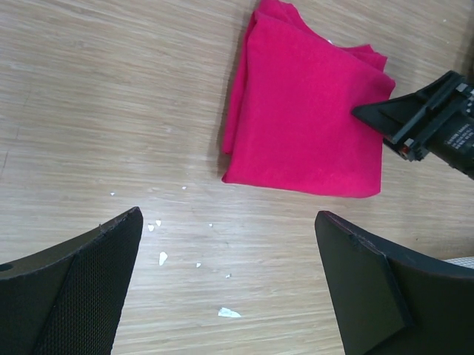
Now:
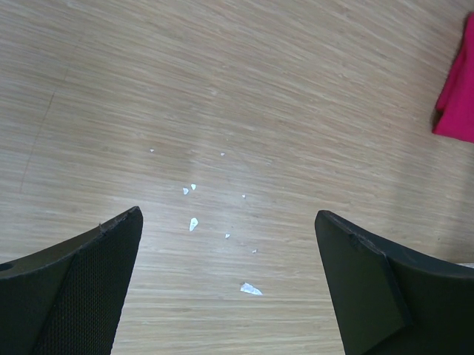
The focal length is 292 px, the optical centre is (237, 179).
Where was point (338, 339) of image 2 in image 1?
[324, 349]
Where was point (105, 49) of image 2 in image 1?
[54, 104]
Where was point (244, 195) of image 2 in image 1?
[210, 224]
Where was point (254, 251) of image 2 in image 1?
[227, 275]
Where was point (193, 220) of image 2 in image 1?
[162, 254]
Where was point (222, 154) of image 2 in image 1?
[184, 187]
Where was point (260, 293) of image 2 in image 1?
[239, 315]
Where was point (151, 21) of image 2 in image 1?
[97, 70]
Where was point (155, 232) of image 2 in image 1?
hidden
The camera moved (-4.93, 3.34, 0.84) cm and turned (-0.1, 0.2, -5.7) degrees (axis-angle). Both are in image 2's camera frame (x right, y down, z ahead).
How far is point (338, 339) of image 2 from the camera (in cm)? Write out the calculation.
In image 1: (324, 349)
Lens distortion: small
With the camera's turn undone = (324, 349) rotated by (0.1, -0.2, 5.7) degrees = (306, 356)
Disparity in x = 306 − 338 = -32 px
Pixels from centre = 306 − 237 = 69 px
Depth = (focal length × move right − pixels from centre × move ahead) / disparity = (292 × (-4.93) − 69 × 0.84) / (-32) = (-1439.56 − 57.96) / (-32) = -1497.52 / (-32) = 46.8 cm
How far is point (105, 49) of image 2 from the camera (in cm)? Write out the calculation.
In image 1: (54, 104)
Lens distortion: small
With the camera's turn undone = (54, 104) rotated by (0.1, -0.2, 5.7) degrees = (61, 85)
Disparity in x = 61 − 105 = -44 px
Pixels from centre = 61 − 237 = -176 px
Depth = (focal length × move right − pixels from centre × move ahead) / disparity = (292 × (-4.93) − (-176) × 0.84) / (-44) = (-1439.56 − (-147.84)) / (-44) = -1291.72 / (-44) = 29.4 cm
